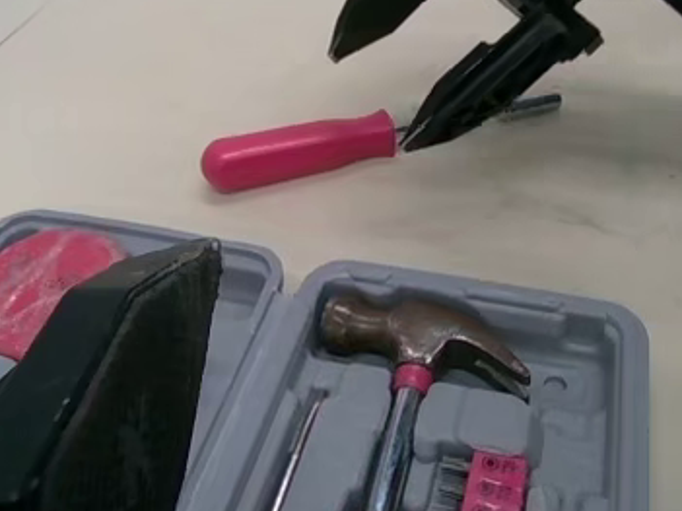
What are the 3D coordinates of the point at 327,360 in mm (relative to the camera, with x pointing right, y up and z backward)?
(-4, -35, -264)

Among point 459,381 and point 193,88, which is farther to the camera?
point 193,88

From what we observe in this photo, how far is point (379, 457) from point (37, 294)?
0.440 feet

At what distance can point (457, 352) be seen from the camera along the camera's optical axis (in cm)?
25.2

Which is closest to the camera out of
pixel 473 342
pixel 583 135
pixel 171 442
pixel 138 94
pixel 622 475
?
pixel 171 442

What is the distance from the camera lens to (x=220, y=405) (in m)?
0.24

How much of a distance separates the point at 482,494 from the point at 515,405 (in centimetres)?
3.0

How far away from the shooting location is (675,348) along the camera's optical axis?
26.4 centimetres

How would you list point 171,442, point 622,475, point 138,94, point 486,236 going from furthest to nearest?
1. point 138,94
2. point 486,236
3. point 622,475
4. point 171,442

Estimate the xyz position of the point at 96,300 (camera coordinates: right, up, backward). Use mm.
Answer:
(-24, -4, -78)

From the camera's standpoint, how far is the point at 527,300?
0.838ft

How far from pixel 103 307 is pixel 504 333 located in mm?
202

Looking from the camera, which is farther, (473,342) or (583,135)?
(583,135)

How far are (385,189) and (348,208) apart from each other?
0.02m

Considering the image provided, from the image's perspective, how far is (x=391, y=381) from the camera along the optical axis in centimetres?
24.7

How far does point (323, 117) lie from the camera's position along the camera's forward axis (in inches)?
14.98

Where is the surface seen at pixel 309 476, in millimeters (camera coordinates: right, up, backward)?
(-8, -62, -225)

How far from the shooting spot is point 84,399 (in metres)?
0.07

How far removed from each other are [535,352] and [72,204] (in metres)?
0.21

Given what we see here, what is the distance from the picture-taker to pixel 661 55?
39.4 cm

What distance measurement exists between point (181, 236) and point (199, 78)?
0.15 m

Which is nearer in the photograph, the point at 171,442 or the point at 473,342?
the point at 171,442

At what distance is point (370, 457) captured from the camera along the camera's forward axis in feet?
0.75
